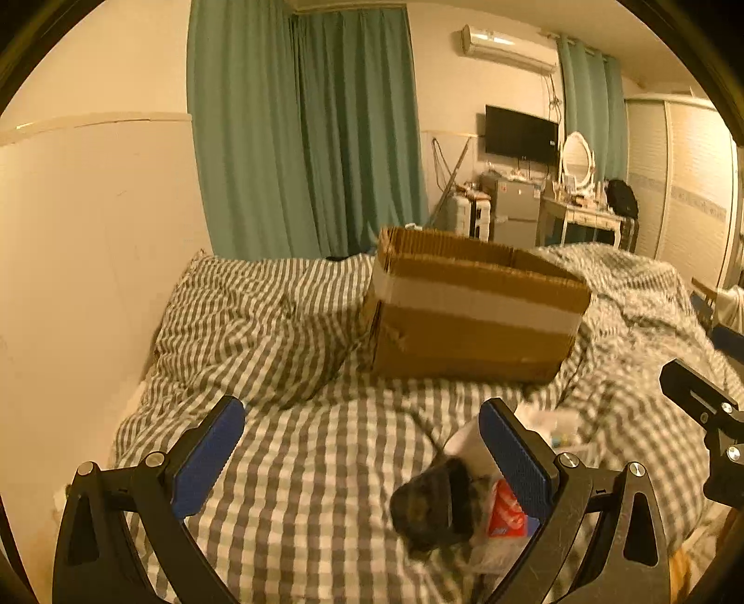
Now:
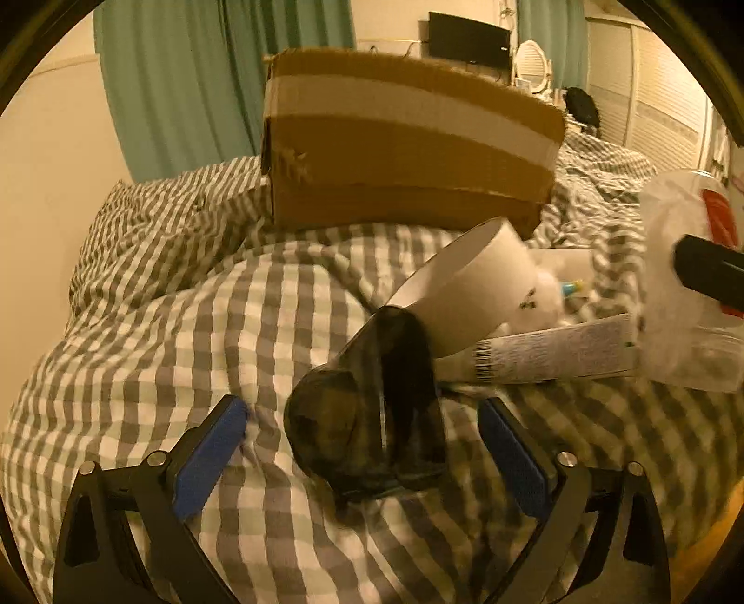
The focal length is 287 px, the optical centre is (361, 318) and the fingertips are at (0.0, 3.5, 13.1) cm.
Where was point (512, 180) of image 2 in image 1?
[541, 348]
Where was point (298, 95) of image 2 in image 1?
[406, 292]
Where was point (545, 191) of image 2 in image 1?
[567, 349]
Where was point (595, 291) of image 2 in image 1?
[580, 436]
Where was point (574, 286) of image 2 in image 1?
[560, 440]
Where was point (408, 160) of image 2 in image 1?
[471, 341]
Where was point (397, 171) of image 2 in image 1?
[463, 349]
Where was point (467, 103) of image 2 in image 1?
[519, 299]
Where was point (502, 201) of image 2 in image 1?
[531, 363]
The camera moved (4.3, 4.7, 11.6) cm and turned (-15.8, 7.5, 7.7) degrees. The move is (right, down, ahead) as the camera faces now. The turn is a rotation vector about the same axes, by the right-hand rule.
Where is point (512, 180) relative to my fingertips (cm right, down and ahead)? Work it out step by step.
In image 1: (541, 348)
Lens distortion: too large to triangulate
Estimated depth ≈ 21.4 cm
Right of the camera ≈ 13.9 cm
Down from the camera ≈ -12.7 cm
Offset = (right, down, depth) - fingertips = (13.9, -12.7, 21.4) - (0.0, 3.5, 13.1) = (13.9, -16.2, 8.3) cm
Between the fingers? no
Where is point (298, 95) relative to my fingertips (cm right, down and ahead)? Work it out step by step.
In image 1: (406, 292)
Lens distortion: too large to triangulate
Estimated depth ≈ 14.8 cm
Right of the camera ≈ -4.3 cm
Down from the camera ≈ -15.2 cm
Offset = (right, down, depth) - fingertips = (-4.3, -15.2, 14.8) - (0.0, 3.5, 13.1) = (-4.3, -18.7, 1.7) cm
Between the fingers? no
